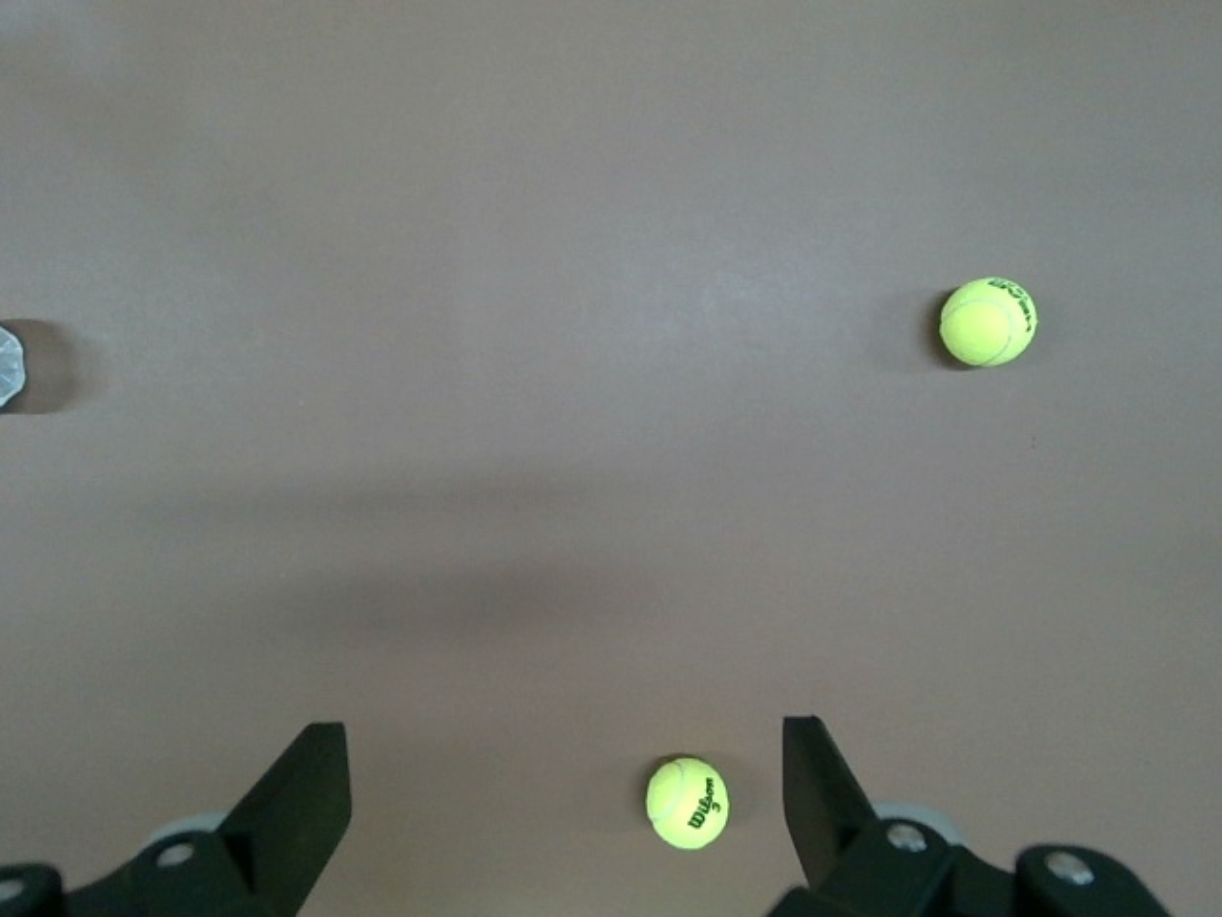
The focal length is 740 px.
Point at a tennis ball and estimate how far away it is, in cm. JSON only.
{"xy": [990, 319], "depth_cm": 54.3}
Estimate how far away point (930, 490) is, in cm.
60.9
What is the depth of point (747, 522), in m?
0.61
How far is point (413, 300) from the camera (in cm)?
59.1
